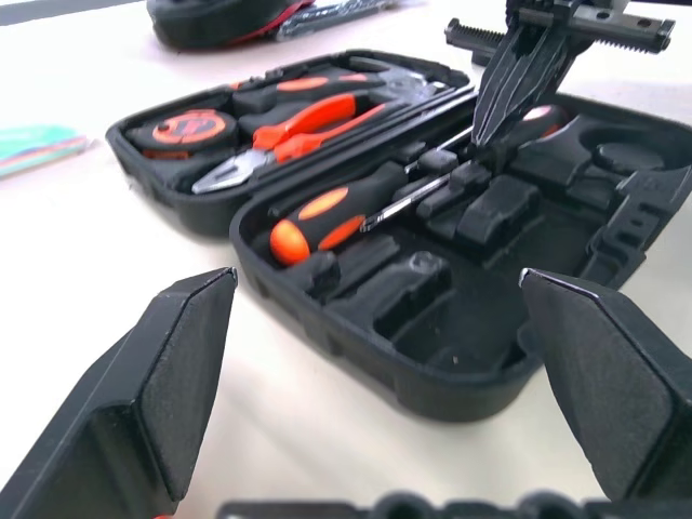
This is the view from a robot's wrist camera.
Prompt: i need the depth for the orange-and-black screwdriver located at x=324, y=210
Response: ~19.9 centimeters

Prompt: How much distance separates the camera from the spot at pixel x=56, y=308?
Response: ~18.5 centimeters

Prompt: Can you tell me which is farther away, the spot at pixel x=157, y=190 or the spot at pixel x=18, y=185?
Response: The spot at pixel x=18, y=185

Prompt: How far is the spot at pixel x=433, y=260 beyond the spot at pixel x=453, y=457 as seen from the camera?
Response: ~4.5 centimeters

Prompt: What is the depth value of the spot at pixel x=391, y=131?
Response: ~25.2 centimeters

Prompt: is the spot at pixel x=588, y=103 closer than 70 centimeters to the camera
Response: Yep

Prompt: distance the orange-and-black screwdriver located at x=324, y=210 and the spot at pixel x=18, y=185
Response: ~21.2 centimeters

